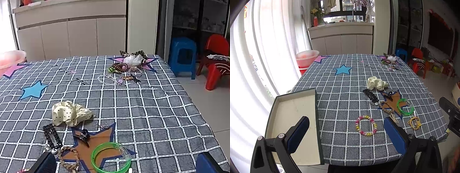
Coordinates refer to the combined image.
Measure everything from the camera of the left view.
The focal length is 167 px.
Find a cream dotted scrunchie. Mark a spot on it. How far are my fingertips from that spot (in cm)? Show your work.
Where the fingertips would meet: pixel (126, 152), depth: about 12.9 cm
Cream dotted scrunchie: pixel (70, 112), depth: about 36.2 cm
Ahead = object depth - fingertip depth = 36.2 - 12.9 = 23.3 cm
Right of the fingertips: about -12.5 cm
Down from the fingertips: about -2.3 cm
Total distance = sqrt(ahead^2 + right^2 + down^2) = sqrt(23.3^2 + (-12.5)^2 + (-2.3)^2) = 26.5 cm
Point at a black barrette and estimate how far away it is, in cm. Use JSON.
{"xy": [52, 135], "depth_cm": 35.9}
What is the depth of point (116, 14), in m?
1.447
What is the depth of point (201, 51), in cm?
186.7
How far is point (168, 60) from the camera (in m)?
1.734
